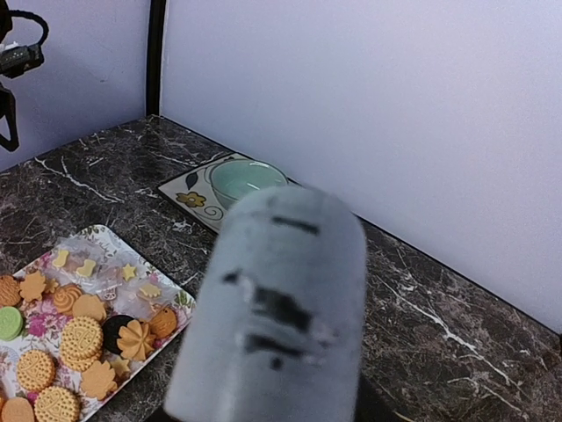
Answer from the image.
Sideways bump of the golden cookie at (36, 365) with the gripper: trailing edge is left or right, camera view?
A) left B) right
Answer: B
Would rotating the camera to the right push the floral tray at (41, 331) further from the centre of view?
A) yes B) no
Answer: A
Which image half, left or right, should the arm drop a lid in so it is on the other side from the part of the floral tray at (41, 331)?
A) right B) left
Answer: A
